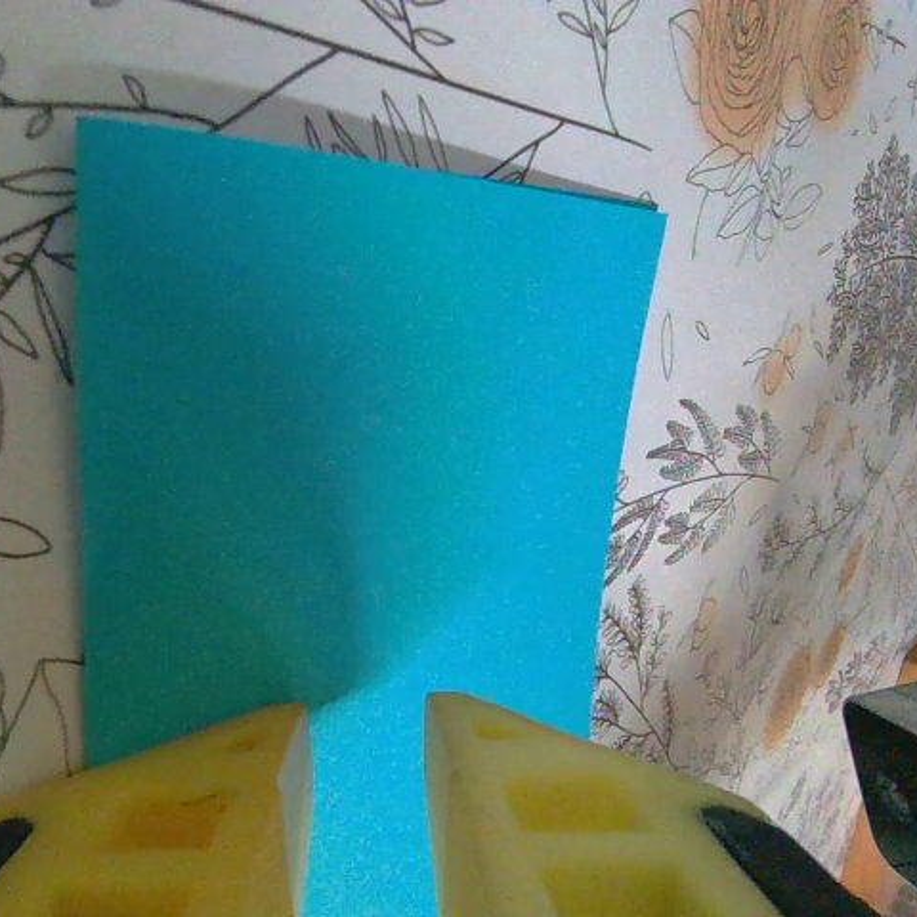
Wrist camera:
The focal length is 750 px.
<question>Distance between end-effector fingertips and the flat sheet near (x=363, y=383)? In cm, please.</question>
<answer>4.4</answer>
